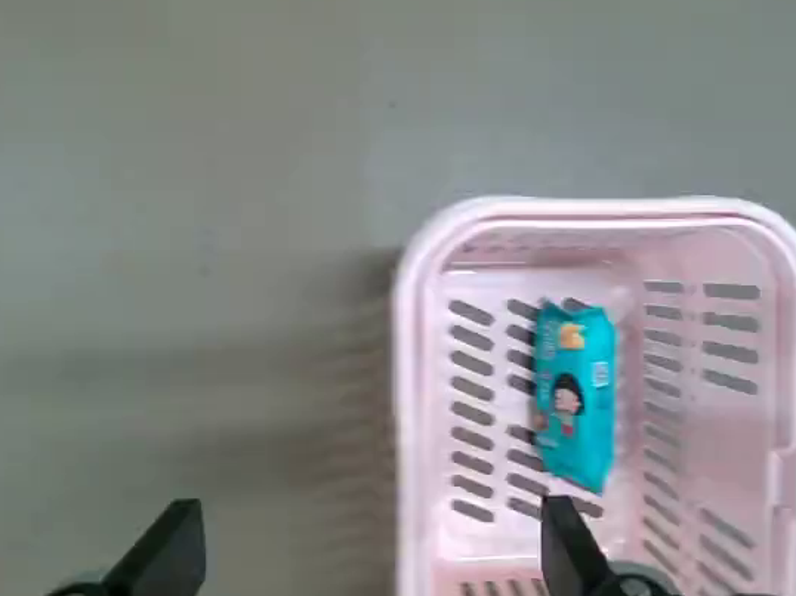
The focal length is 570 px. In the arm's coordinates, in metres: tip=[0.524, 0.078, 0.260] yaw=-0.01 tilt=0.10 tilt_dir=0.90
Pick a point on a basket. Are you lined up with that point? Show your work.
Basket: pixel (707, 283)
Going straight down, the gripper lands at: (377, 363)
Gap right in the picture: about 0.190 m
Gap up in the picture: about 0.055 m
Picture right, in the arm's axes = (cos(yaw), sin(yaw)) = (cos(-0.01), sin(-0.01)) = (1.000, -0.010)
Picture up, in the arm's axes = (-sin(yaw), cos(yaw)) = (0.010, 1.000)
Move = gap right * picture right + gap up * picture up = 0.190 * (1.000, -0.010) + 0.055 * (0.010, 1.000) = (0.191, 0.053) m
New position = tip + move = (0.524, 0.078) + (0.191, 0.053) = (0.715, 0.131) m
Length of the move = sqrt(0.191^2 + 0.053^2) = 0.198 m
Lined up (within 0.02 m)? 0.198 >= 0.02, so no
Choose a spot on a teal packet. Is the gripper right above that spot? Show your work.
Teal packet: pixel (576, 334)
Going straight down, the gripper lands at: (377, 363)
Gap right in the picture: about 0.128 m
Gap up in the picture: about 0.022 m
Picture right, in the arm's axes = (cos(yaw), sin(yaw)) = (cos(-0.01), sin(-0.01)) = (1.000, -0.010)
Picture up, in the arm's axes = (-sin(yaw), cos(yaw)) = (0.010, 1.000)
Move = gap right * picture right + gap up * picture up = 0.128 * (1.000, -0.010) + 0.022 * (0.010, 1.000) = (0.128, 0.021) m
New position = tip + move = (0.524, 0.078) + (0.128, 0.021) = (0.652, 0.099) m
Length of the move = sqrt(0.128^2 + 0.021^2) = 0.130 m
Lined up (within 0.02 m)? 0.130 >= 0.02, so no
